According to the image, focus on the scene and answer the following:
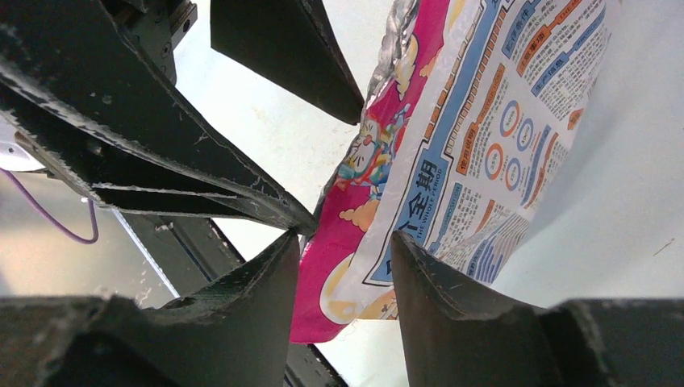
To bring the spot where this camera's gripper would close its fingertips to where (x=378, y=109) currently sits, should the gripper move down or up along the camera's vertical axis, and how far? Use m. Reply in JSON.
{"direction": "up", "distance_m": 0.053}

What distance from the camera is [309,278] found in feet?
0.514

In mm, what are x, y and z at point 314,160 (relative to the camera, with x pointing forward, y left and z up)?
(475, 42, 46)

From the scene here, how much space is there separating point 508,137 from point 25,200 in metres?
0.818

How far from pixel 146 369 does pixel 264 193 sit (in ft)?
0.243

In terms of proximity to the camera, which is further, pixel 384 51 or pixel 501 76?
pixel 501 76

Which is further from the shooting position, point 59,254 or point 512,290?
point 59,254

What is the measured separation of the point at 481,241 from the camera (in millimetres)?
272

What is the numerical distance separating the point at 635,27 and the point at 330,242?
1.405 feet

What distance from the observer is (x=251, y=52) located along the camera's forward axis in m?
0.154

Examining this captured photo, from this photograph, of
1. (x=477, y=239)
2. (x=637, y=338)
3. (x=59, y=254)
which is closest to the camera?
(x=637, y=338)

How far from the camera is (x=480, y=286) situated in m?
0.086

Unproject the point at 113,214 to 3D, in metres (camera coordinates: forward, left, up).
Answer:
(0.579, 0.389, -0.035)

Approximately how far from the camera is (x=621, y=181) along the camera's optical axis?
14.59 inches

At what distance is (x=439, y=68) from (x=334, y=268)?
0.105 m

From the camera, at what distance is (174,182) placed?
0.378 ft

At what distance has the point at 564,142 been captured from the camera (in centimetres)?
30.1

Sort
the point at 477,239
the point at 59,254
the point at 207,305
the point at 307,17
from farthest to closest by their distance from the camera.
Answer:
the point at 59,254 → the point at 477,239 → the point at 307,17 → the point at 207,305

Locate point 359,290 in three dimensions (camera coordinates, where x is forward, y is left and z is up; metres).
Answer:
(0.182, -0.008, -0.050)

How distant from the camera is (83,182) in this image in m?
0.101

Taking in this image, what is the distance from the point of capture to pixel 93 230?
59.0cm

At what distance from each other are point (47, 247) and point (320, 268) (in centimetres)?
70.9

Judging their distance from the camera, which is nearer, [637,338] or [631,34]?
[637,338]

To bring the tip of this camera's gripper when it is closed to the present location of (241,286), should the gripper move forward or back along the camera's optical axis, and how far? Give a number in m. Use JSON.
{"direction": "back", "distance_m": 0.063}

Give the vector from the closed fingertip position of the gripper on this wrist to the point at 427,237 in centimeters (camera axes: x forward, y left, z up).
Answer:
(4.7, -4.7, -0.7)

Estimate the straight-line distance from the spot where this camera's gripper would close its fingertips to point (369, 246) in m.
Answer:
0.023

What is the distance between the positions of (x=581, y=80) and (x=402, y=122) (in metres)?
0.185
